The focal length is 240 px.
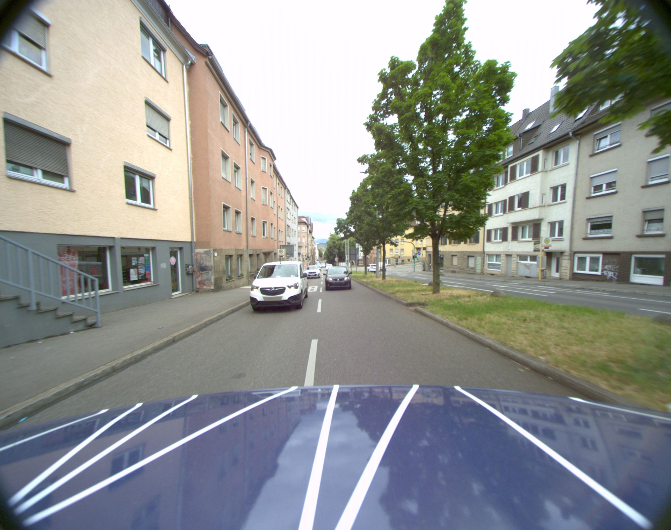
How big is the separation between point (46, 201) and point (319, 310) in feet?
25.8

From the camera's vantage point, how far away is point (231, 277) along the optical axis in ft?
47.0

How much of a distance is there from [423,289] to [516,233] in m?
17.9

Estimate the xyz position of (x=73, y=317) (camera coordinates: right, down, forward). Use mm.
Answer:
(-7207, 1378, 6460)

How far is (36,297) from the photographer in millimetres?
4590

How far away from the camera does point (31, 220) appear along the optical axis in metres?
5.56

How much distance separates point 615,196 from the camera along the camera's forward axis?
15496mm

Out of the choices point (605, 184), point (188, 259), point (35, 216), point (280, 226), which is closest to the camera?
point (35, 216)

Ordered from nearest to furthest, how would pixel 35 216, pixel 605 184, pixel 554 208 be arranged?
pixel 35 216 < pixel 605 184 < pixel 554 208

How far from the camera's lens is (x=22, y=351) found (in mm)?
4428

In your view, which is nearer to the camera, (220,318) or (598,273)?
(220,318)

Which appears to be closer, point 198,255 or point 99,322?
point 99,322

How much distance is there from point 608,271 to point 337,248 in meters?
64.8

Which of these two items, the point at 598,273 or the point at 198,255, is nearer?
the point at 198,255

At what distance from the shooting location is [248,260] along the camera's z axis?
17.6 metres

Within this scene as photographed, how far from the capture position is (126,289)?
27.6 feet

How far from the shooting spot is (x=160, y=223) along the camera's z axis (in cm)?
960

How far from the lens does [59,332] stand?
199 inches

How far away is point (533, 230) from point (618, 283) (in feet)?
27.1

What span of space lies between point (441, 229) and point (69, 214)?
38.0 feet

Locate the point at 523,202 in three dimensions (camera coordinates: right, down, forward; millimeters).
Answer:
(17445, -6108, 21995)

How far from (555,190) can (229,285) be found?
27216 millimetres

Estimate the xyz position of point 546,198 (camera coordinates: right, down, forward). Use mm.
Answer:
(18129, -5946, 20408)
